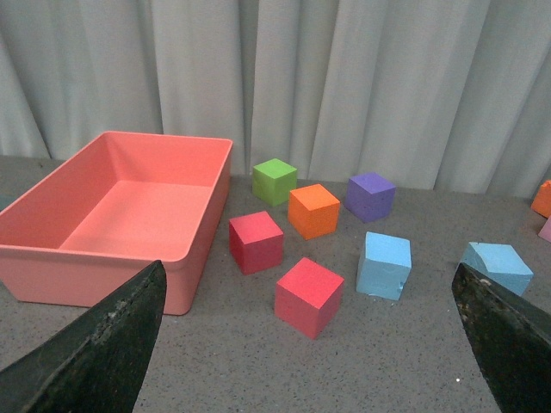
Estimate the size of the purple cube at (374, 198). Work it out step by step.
Real span ~ 8.2 cm
Endpoints: (347, 192), (392, 202)
Span in the image = sqrt((392 - 347)**2 + (202 - 192)**2) = 46 px
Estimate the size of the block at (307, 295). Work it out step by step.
Real span ~ 7.9 cm
Endpoints: (289, 323), (325, 268)
Span in the image = sqrt((325 - 289)**2 + (323 - 268)**2) = 66 px
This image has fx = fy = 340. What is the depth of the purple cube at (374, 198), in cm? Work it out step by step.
Distance from the camera = focal length * real span / span in the image = 340 * 8.2 / 46 = 60.6 cm
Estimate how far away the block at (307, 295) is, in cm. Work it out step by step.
Distance from the camera = focal length * real span / span in the image = 340 * 7.9 / 66 = 40.7 cm
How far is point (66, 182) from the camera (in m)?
0.522
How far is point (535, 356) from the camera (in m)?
0.072
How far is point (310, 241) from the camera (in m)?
0.561
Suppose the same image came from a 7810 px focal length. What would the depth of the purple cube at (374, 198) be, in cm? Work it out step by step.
Distance from the camera = focal length * real span / span in the image = 7810 * 8.2 / 46 = 1392.2 cm
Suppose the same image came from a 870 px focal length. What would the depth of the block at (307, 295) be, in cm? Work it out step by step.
Distance from the camera = focal length * real span / span in the image = 870 * 7.9 / 66 = 104.1 cm
